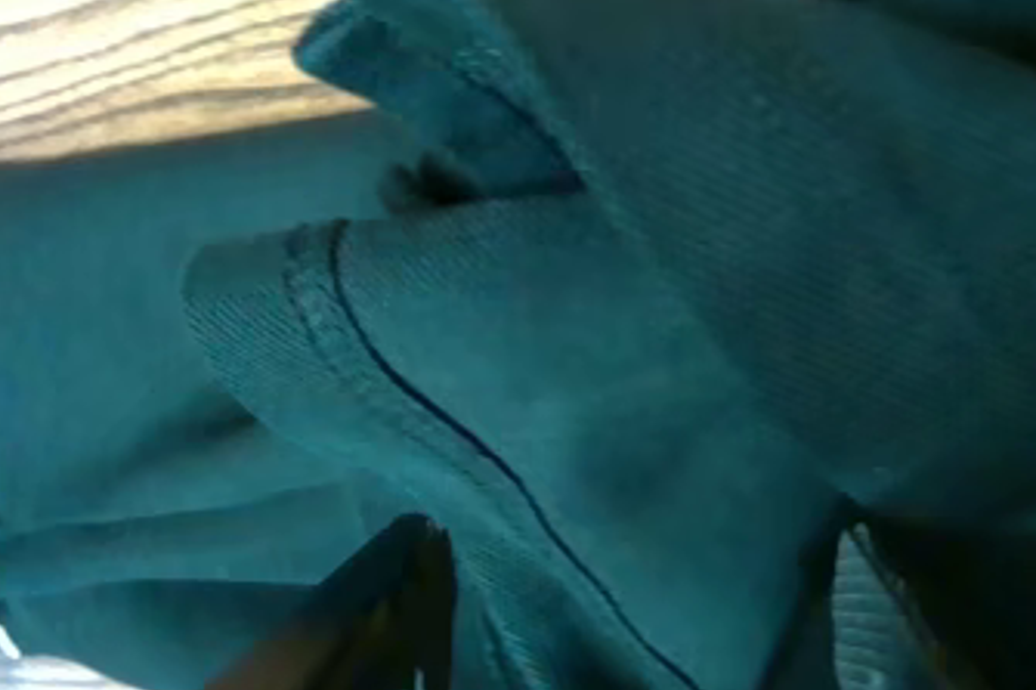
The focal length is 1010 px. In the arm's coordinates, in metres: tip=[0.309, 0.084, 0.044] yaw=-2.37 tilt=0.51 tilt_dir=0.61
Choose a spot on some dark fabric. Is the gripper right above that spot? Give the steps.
Dark fabric: at (858, 249)
Where the gripper would land: (831, 336)
Offset right in the image: about 0.013 m
Offset up in the image: about 0.031 m
Image right, in the arm's axes = (cos(yaw), sin(yaw)) = (cos(-2.37), sin(-2.37)) = (-0.717, -0.697)
Image up, in the arm's axes = (-sin(yaw), cos(yaw)) = (0.697, -0.717)
Move = offset right * image right + offset up * image up = 0.013 * (-0.717, -0.697) + 0.031 * (0.697, -0.717) = (0.012, -0.031) m
Target = tip + move = (0.309, 0.084) + (0.012, -0.031) = (0.321, 0.053) m
Length of the move = sqrt(0.012^2 + (-0.031)^2) = 0.033 m
Lined up (within 0.02 m)? 0.033 >= 0.02, so no
